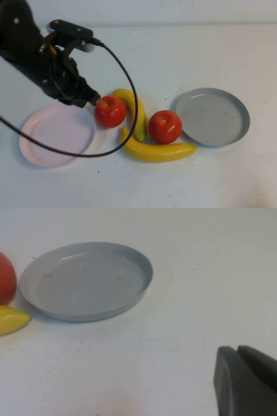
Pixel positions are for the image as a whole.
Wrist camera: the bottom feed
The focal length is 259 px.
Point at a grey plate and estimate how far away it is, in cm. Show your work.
Pixel: (133, 292)
Edges: (19, 281), (150, 281)
Size in pixels = 150 − 19 = 131 px
Physical size ≈ 18.1 cm
Depth = focal length × physical size / size in pixels = 259 × 18.1 / 131 = 35.8 cm
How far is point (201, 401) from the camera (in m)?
0.24
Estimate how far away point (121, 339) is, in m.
0.30
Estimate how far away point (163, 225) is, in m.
0.53
